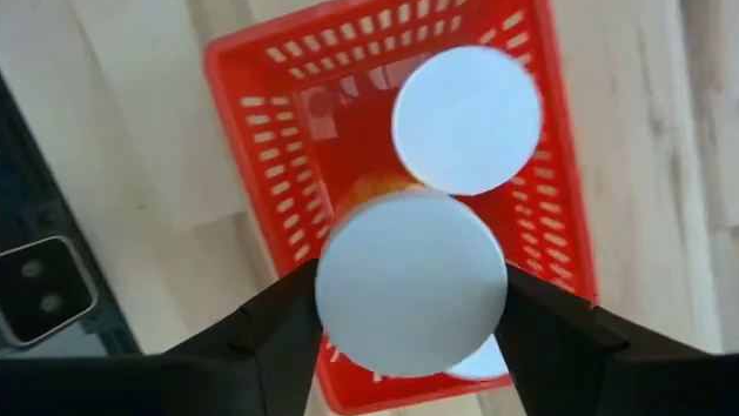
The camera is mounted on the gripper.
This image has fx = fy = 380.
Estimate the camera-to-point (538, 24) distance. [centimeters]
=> about 11.4 cm
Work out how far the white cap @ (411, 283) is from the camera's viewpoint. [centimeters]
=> about 8.6 cm
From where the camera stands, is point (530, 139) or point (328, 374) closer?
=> point (530, 139)
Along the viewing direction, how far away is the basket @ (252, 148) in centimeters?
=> about 13.4 cm
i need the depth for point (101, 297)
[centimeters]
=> about 20.9 cm
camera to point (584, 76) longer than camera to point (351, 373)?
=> yes
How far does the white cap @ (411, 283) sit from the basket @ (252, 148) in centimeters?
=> about 8.0 cm
